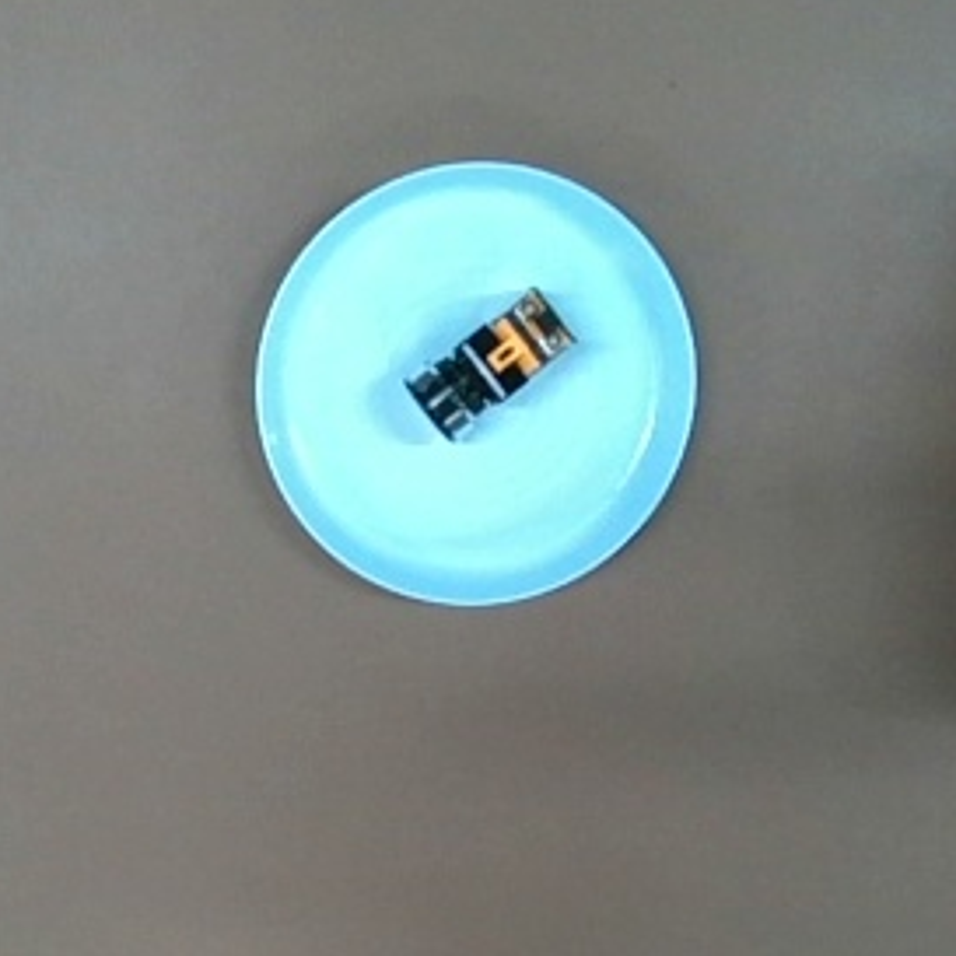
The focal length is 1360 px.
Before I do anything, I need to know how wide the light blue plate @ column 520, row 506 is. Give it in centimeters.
18.6 cm or so.
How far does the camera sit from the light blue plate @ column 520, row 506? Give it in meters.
Around 0.601 m.
